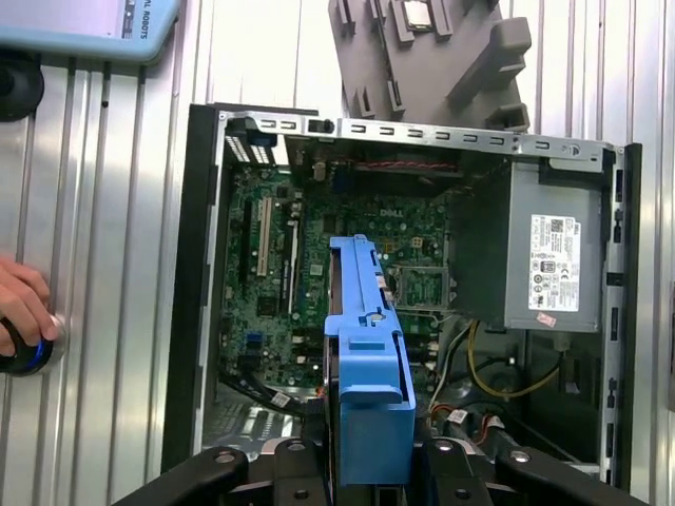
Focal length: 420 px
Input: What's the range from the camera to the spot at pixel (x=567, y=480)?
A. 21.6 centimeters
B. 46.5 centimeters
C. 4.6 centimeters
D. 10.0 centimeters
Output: D.
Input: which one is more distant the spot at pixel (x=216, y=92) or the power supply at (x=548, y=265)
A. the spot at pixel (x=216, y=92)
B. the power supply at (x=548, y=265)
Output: A.
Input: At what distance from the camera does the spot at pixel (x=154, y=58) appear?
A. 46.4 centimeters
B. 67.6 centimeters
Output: A.
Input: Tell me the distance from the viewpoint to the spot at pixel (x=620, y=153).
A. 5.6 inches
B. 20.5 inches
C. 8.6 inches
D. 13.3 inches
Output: D.
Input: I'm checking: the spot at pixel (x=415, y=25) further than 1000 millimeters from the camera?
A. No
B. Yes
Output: A.
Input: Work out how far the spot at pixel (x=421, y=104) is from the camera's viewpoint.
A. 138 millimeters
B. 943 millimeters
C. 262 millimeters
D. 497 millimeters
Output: D.
